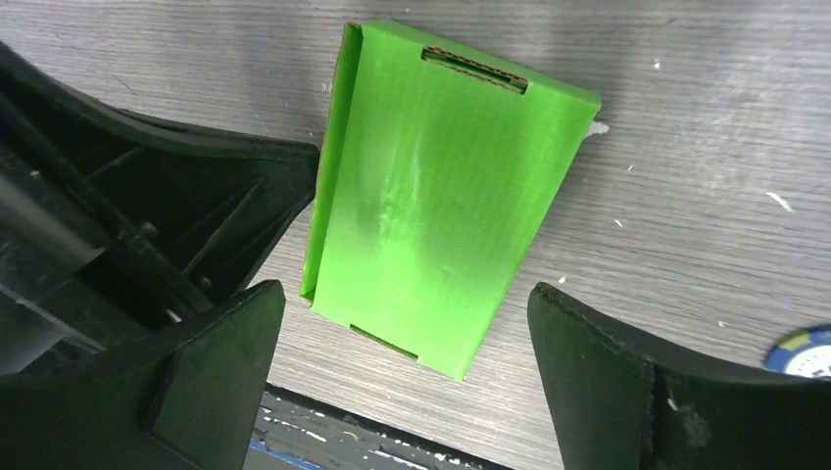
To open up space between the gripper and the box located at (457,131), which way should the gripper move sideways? left
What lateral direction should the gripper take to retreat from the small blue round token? left
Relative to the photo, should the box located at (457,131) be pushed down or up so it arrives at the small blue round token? down
